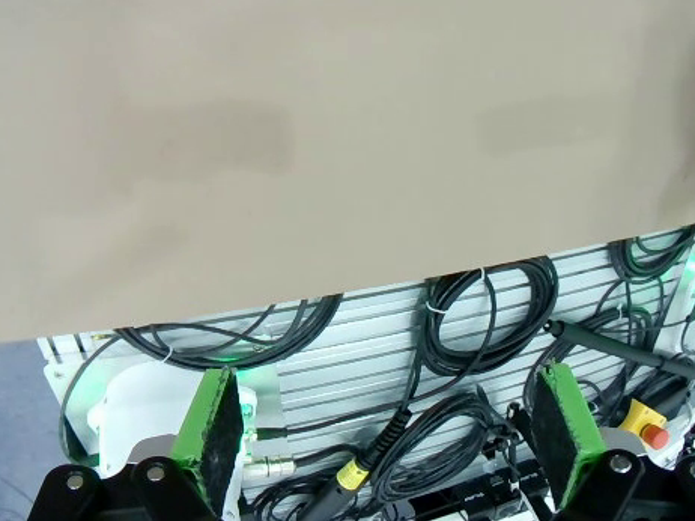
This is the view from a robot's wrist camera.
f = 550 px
1. Find the distance between point (488, 213) and the camera. (Unit: meters)
Looks like 0.356 meters.
2. Which is the more distant of point (557, 285) and point (197, 369)?
Point (557, 285), by depth.
3. From this vantage point, how far off is point (152, 310) in meters?
0.328 meters from the camera.
4. Work out how far point (557, 285) is from point (2, 116). (Unit: meters)
0.582 meters or so.
5. Point (74, 235) is how far from the camera in meters?
The camera is 0.285 meters from point (74, 235).
6. Report the depth value at point (680, 455). (Unit: meters)
Close to 0.884 meters.
